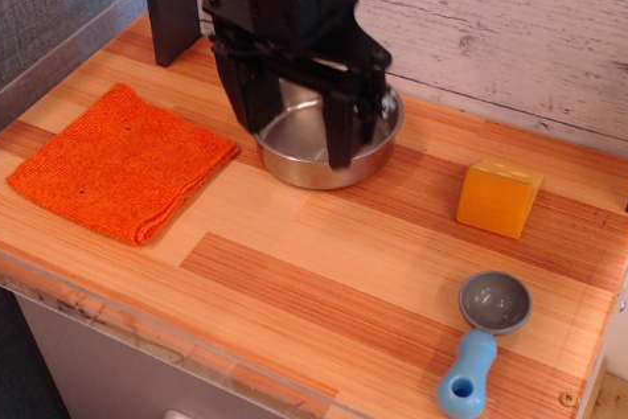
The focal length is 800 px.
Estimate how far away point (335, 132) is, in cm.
36.8
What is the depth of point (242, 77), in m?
0.387
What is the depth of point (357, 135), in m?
0.386
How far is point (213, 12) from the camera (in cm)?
37.7
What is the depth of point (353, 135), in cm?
36.5
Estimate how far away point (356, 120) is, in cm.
36.0
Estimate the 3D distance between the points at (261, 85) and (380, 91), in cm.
7.7
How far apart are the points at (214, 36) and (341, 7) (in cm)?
7.0
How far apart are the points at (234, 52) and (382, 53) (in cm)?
7.9
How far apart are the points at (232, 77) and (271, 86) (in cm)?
2.8
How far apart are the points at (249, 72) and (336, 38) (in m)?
0.057
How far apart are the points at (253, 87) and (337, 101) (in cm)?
6.3
